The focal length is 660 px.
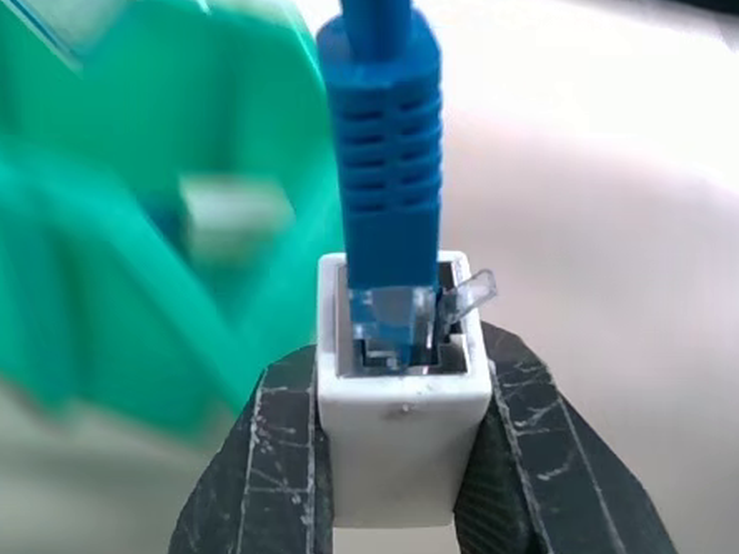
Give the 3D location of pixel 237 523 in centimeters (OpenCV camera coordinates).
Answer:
(-1.2, 2.3, 5.9)

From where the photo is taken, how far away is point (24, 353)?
0.518 feet

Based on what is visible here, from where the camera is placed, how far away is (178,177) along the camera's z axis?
0.23m

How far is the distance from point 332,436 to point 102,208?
7.3 centimetres

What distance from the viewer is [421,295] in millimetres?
67

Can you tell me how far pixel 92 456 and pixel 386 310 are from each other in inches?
5.04

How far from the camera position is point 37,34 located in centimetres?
21.3

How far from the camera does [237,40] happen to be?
0.661ft

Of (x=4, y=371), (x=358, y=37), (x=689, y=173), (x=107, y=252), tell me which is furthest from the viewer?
(x=689, y=173)

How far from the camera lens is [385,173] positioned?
64mm

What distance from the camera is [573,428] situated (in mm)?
69

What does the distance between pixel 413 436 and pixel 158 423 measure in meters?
0.10

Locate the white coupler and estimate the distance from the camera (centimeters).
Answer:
(400, 403), 7.0 centimeters

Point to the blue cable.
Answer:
[375,107]

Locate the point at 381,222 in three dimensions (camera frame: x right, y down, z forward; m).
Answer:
(0.001, -0.005, 0.065)

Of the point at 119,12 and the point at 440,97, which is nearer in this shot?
the point at 440,97

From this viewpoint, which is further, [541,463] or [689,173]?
[689,173]

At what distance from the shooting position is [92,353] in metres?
0.15

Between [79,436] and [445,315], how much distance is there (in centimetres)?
13.2
